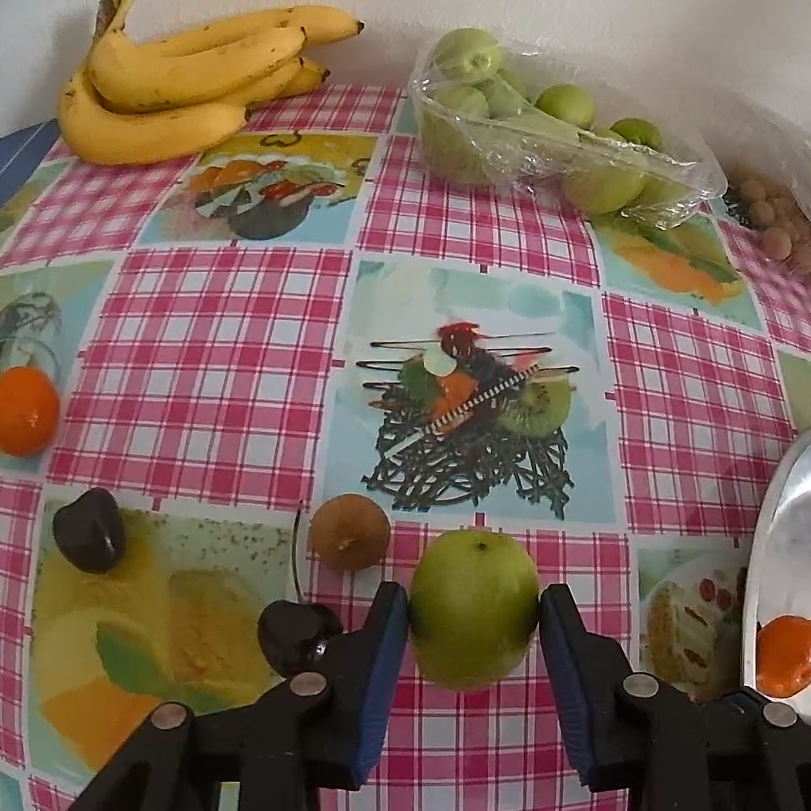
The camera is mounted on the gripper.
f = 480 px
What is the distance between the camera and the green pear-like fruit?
11.0 centimetres
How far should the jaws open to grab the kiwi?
2.7 centimetres
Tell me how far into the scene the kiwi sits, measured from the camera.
14.5 centimetres
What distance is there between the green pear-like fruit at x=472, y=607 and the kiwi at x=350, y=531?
5.3 centimetres
